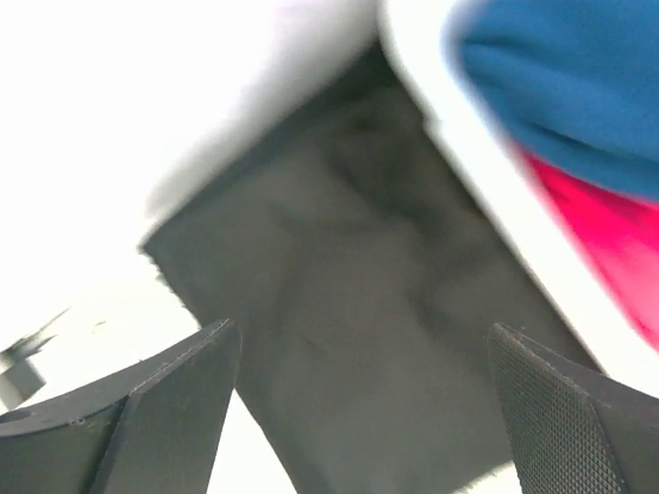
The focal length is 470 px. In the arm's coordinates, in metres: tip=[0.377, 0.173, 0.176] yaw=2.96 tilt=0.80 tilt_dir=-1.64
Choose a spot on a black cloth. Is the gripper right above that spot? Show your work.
Black cloth: at (364, 277)
Where the gripper would land: (386, 290)
Error right in the image ≈ -0.014 m
Error up in the image ≈ 0.008 m
Image right, in the arm's axes = (cos(yaw), sin(yaw)) = (cos(2.96), sin(2.96)) = (-0.984, 0.181)
Image up, in the arm's axes = (-sin(yaw), cos(yaw)) = (-0.181, -0.984)
Move = error right × image right + error up × image up = -0.014 × (-0.984, 0.181) + 0.008 × (-0.181, -0.984) = (0.012, -0.010) m
New position = tip + move = (0.377, 0.173) + (0.012, -0.010) = (0.389, 0.163) m
Length of the move = √(0.012² + (-0.010)²) = 0.016 m
Lined up (within 0.02 m)? 0.016 < 0.02, so yes
